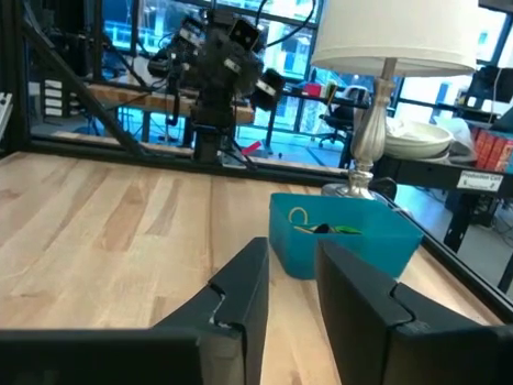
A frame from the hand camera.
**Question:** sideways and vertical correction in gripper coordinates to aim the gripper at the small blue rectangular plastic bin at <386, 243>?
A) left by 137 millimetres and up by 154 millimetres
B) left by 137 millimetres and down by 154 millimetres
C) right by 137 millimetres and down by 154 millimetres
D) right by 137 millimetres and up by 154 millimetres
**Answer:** C

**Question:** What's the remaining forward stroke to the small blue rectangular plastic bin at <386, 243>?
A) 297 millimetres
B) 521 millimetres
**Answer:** A

